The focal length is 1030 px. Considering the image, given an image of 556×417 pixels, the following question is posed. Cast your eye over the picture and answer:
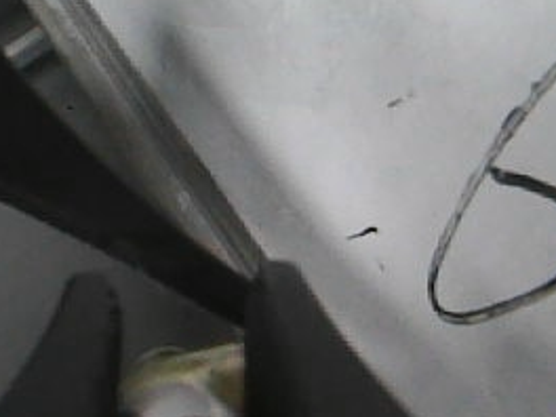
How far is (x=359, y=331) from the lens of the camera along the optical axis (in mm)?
233

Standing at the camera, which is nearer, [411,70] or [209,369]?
[209,369]

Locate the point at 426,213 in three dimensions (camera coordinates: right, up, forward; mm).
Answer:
(30, -1, 212)

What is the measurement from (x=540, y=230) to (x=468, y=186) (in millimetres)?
16

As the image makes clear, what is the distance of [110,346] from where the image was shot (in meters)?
0.096

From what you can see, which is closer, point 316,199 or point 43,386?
point 43,386

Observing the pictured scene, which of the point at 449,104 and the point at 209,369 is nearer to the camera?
the point at 209,369

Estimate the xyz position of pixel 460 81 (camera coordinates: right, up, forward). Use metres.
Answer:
(0.035, 0.024, 0.199)

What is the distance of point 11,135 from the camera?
15.3 cm

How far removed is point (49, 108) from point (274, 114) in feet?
0.290

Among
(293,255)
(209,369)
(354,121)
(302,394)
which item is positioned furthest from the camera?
(293,255)

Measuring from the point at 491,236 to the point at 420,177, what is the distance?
0.019 meters

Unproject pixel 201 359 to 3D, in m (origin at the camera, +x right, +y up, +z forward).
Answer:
(-0.008, -0.016, 0.112)

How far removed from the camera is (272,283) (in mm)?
110

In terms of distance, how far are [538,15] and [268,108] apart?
0.244ft

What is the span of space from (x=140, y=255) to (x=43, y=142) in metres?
0.023

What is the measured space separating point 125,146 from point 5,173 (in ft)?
0.416

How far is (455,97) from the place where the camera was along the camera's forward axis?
0.200 m

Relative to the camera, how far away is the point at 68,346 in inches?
3.73

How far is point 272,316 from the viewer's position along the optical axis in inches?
3.97

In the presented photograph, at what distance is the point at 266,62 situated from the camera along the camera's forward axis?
0.237 m

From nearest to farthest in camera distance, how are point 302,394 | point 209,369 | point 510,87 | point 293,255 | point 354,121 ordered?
point 302,394 → point 209,369 → point 510,87 → point 354,121 → point 293,255

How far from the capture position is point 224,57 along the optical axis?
0.813 ft
